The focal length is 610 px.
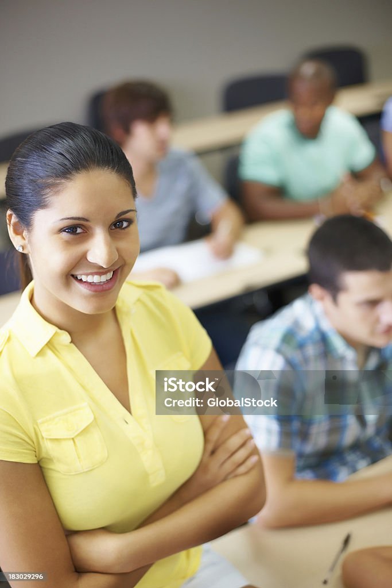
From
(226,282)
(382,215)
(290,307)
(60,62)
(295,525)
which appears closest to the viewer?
(295,525)

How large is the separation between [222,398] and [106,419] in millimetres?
224

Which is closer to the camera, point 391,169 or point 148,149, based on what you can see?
point 148,149

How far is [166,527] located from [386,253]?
0.76m

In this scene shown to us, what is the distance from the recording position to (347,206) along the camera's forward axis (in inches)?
102

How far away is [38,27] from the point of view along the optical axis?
344cm

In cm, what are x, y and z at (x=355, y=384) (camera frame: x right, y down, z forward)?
(35, 20, 136)

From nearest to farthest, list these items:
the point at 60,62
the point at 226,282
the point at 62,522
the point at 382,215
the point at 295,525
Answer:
the point at 62,522 < the point at 295,525 < the point at 226,282 < the point at 382,215 < the point at 60,62

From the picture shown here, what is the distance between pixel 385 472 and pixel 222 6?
346cm

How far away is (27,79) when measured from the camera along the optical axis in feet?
11.7

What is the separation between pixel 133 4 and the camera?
145 inches

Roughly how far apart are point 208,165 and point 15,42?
4.20 feet

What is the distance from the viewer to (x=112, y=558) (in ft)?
2.64

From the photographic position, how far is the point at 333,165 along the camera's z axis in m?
2.88

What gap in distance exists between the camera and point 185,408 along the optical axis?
0.92 metres

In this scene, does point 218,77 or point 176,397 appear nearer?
point 176,397

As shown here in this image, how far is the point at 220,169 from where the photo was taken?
10.2ft

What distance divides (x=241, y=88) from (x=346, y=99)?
25.2 inches

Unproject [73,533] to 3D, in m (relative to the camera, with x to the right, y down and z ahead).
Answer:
(-0.16, 0.32, 0.82)

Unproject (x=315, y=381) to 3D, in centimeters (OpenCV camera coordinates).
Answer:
(25, 19, 131)

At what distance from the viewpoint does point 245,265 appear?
217cm

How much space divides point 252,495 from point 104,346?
12.8 inches
